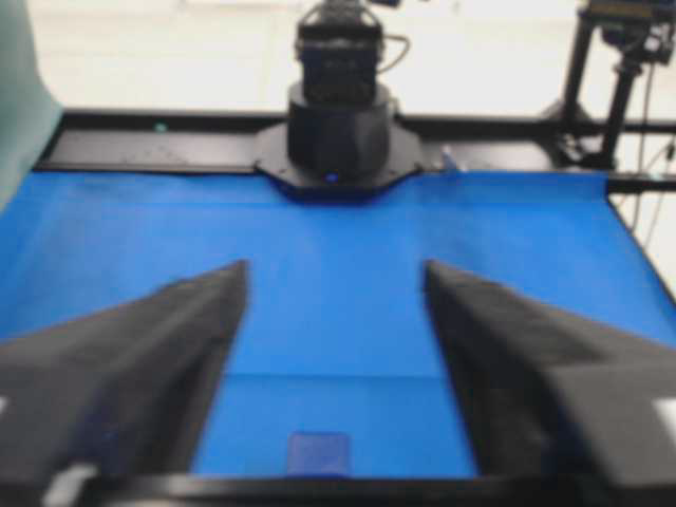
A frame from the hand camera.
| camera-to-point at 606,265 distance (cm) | 65 |
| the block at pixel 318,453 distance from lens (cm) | 40 |
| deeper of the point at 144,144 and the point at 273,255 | point at 144,144 |
